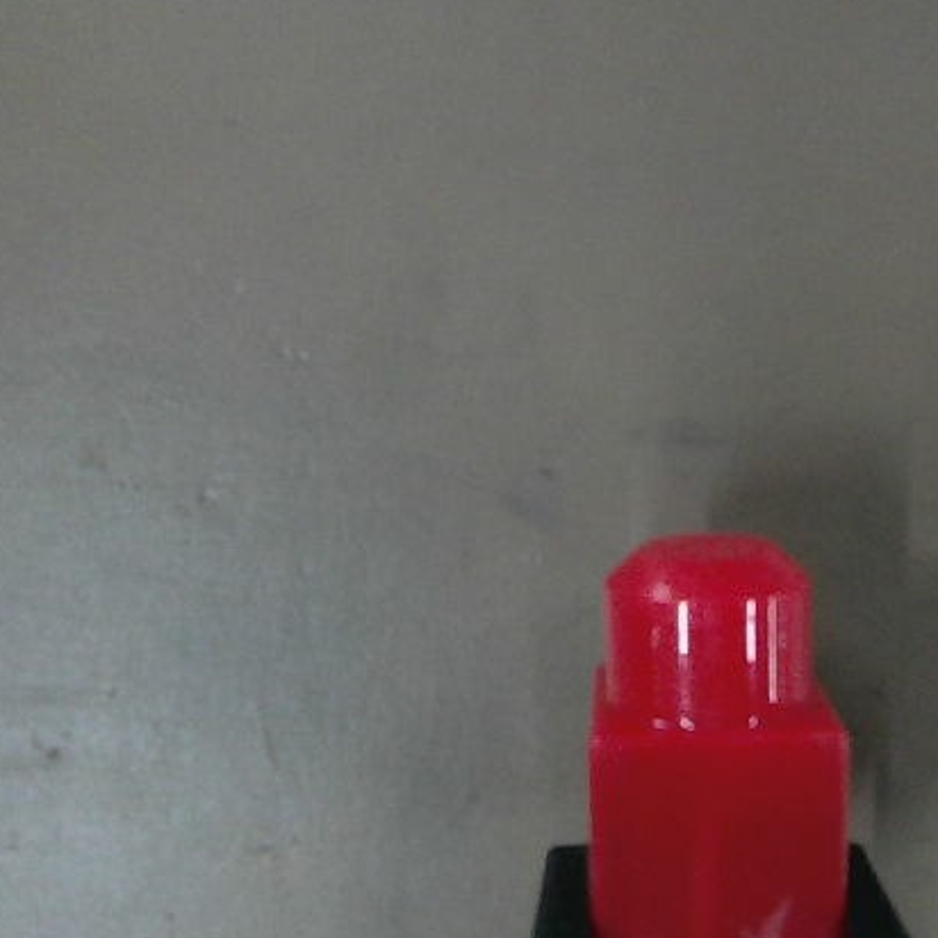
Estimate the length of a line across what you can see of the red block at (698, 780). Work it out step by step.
True span ≈ 3.1 cm
Opposite edges: (593, 780), (845, 780)
Span in the image = 845 - 593 = 252 px
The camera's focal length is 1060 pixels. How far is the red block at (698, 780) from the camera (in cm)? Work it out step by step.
Depth = focal length × true span / span in the image = 1060 × 3.1 / 252 = 13.0 cm
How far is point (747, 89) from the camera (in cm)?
15.9
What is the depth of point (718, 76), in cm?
15.8
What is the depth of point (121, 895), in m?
0.174
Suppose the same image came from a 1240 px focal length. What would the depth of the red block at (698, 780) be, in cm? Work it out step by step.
Depth = focal length × true span / span in the image = 1240 × 3.1 / 252 = 15.3 cm
